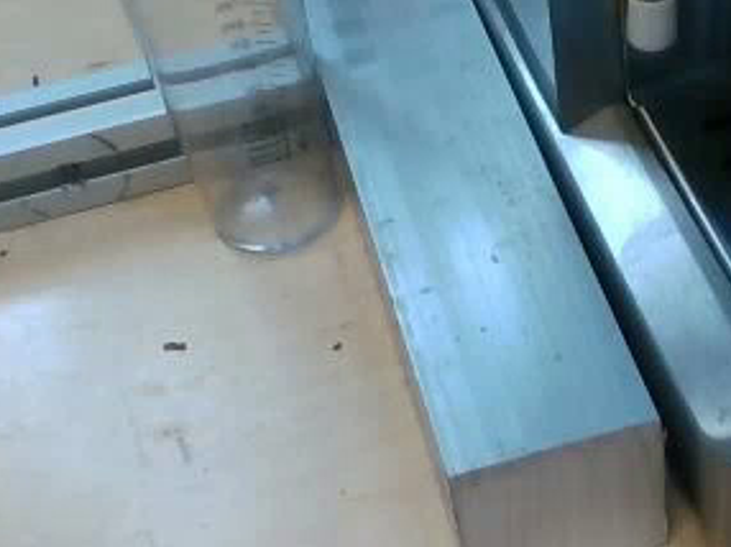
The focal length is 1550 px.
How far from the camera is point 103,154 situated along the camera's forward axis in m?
0.500

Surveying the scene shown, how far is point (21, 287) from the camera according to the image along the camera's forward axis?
0.490m

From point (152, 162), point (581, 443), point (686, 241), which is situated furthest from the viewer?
point (152, 162)

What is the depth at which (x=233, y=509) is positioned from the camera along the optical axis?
16.32 inches

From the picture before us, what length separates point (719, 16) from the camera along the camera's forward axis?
408 millimetres

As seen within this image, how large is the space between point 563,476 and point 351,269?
0.137 m

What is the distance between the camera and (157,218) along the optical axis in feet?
1.646

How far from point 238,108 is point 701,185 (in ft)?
0.440

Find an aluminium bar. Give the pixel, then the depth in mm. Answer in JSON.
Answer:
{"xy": [451, 256], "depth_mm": 394}

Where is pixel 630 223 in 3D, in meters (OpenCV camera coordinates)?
(0.067, -0.013, 0.388)

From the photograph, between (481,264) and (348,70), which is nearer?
(481,264)

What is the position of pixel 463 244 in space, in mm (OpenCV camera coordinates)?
(25, -8, 396)

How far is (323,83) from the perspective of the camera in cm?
45.2

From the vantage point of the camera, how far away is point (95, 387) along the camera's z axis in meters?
0.455

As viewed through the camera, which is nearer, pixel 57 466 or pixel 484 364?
pixel 484 364

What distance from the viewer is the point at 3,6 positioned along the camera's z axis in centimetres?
59.6

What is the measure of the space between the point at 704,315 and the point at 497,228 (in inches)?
2.47

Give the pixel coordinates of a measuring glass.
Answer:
[233, 49]

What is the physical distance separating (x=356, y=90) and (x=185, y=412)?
104 millimetres
